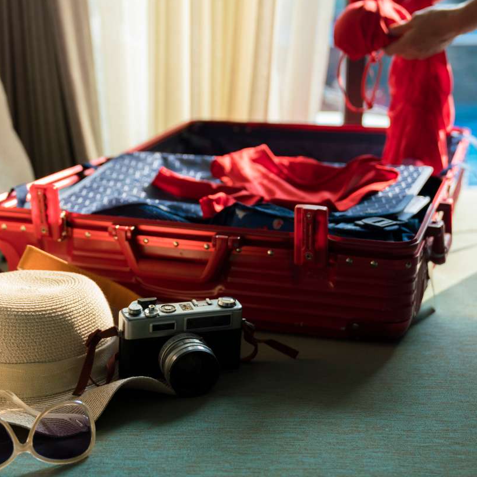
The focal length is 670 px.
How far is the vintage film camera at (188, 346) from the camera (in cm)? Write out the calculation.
Edges: (118, 346), (241, 346)
Actual size ≈ 14.9 cm
Apparent size = 241 - 118 = 123 px
Depth = focal length × actual size / apparent size = 670 × 14.9 / 123 = 81.2 cm
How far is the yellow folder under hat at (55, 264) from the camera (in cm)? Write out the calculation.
Edges: (23, 252), (127, 305)
Actual size ≈ 18.2 cm
Apparent size = √((127 - 23)² + (305 - 252)²) = 117 px
Depth = focal length × actual size / apparent size = 670 × 18.2 / 117 = 104.2 cm
